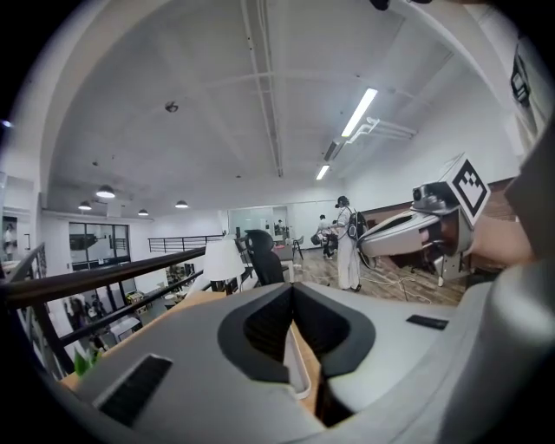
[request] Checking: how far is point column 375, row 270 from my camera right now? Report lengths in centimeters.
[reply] 246.3 centimeters, roughly.
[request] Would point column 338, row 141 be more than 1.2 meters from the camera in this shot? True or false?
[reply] True.
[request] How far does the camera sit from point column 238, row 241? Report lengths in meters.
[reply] The depth is 0.665 meters.
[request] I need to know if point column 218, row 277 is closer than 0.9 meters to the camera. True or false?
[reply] True.
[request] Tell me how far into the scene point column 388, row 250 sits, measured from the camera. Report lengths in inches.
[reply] Looks like 4.9 inches.
